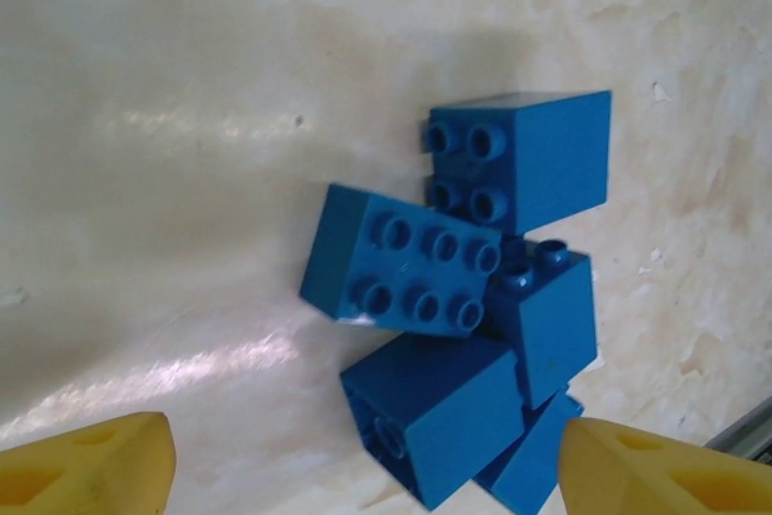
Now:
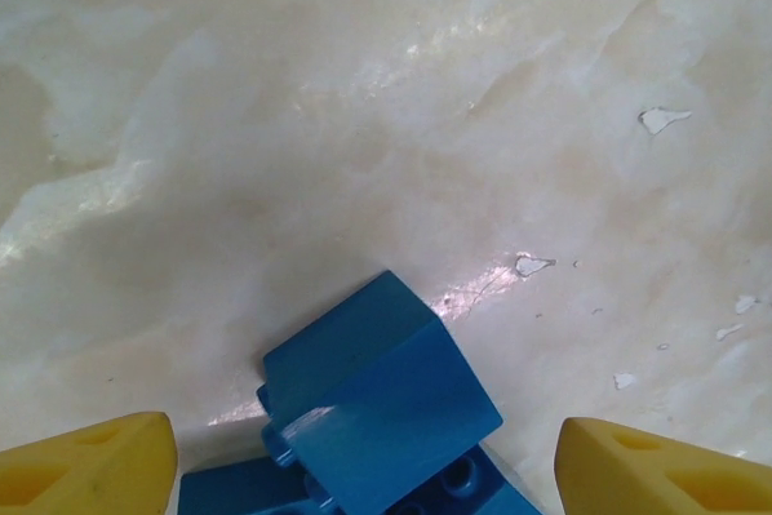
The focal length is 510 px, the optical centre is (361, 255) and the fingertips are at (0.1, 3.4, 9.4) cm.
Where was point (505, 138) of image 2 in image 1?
[600, 47]
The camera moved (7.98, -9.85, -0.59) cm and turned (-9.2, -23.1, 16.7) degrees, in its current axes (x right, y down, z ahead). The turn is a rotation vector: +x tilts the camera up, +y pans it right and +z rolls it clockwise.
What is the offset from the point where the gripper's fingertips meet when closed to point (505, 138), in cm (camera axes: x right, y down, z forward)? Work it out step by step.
Match in image 1: (600, 47)
Lens distortion: small
Corrected for the turn = (600, 47) rotated by (9.2, 23.1, -16.7) degrees = (848, -281)
Parallax in y = -281 - 138 = -419 px
Pixels from centre = -281 - 255 = -536 px
Depth = (focal length * move down - pixels from centre * move ahead) / parallax = (510 * (-9.85) - (-536) * (-0.59)) / (-419) = (-5023.5 - 316.24) / (-419) = -5339.74 / (-419) = 12.7 cm
Right of the camera = (x - centre x) * depth / focal length = (505 - 361) * 12.7 / 510 = 3.6 cm
Down from the camera = (y - centre y) * depth / focal length = (138 - 255) * 12.7 / 510 = -2.9 cm
Offset = (right, down, depth) - fingertips = (3.6, -2.9, 12.7) - (0.1, 3.4, 9.4) = (3.5, -6.3, 3.3) cm
Between the fingers? no
